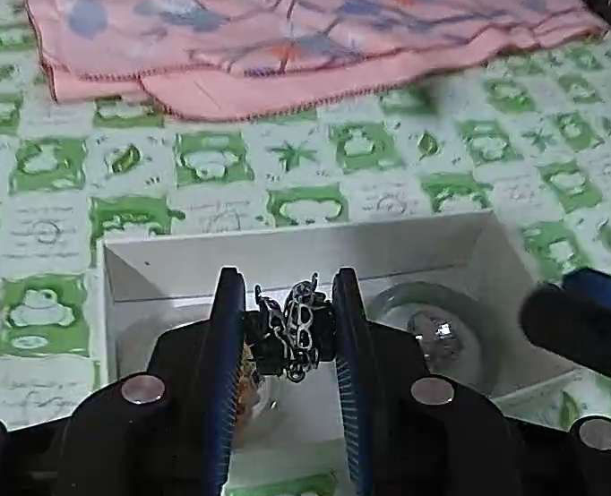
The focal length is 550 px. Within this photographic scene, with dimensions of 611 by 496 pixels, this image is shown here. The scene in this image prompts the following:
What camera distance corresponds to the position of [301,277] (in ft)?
0.847

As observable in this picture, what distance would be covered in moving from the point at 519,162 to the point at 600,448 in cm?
31.4

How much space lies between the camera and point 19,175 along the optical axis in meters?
0.272

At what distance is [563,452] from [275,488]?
0.152m

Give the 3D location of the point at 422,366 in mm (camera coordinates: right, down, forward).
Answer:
(20, 21, 93)

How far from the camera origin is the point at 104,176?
11.17 inches

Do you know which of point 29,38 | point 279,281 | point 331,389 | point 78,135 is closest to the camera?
point 331,389

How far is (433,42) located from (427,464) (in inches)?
15.68

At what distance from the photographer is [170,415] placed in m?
0.080

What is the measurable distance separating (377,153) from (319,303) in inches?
8.58

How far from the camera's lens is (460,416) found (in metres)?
0.077

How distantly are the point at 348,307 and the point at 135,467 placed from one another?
0.176 ft

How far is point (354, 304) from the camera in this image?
0.110m

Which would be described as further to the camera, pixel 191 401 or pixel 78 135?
pixel 78 135

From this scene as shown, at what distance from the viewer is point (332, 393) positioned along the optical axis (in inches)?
9.24

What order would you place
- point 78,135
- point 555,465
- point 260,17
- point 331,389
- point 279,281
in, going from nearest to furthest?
point 555,465, point 331,389, point 279,281, point 78,135, point 260,17

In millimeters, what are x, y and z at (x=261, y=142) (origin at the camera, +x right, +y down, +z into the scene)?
(-26, -62, 322)

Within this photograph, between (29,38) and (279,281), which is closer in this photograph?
(279,281)

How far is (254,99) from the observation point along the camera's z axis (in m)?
0.336

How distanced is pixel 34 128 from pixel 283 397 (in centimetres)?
21.0

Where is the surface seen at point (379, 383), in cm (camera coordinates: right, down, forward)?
(1.2, 2.2, 8.7)

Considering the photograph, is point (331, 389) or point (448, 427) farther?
point (331, 389)

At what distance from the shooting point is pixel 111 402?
0.079 metres
